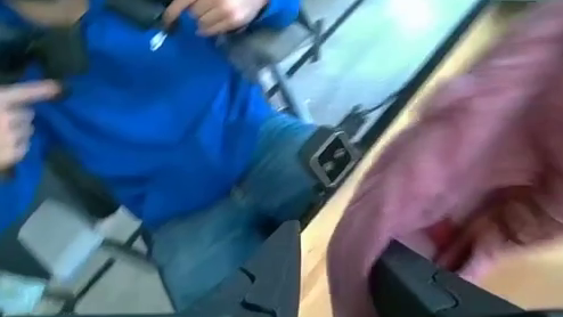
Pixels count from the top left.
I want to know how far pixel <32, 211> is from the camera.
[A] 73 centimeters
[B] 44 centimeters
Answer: [A] 73 centimeters
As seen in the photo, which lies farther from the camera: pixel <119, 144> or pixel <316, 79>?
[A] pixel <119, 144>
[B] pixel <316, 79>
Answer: [B] pixel <316, 79>
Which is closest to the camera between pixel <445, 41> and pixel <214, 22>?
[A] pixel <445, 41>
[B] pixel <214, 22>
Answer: [A] pixel <445, 41>
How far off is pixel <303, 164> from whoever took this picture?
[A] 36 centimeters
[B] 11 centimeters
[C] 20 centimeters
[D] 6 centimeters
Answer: [A] 36 centimeters
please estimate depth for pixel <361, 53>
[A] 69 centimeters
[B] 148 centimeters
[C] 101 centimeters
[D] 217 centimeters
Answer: [D] 217 centimeters
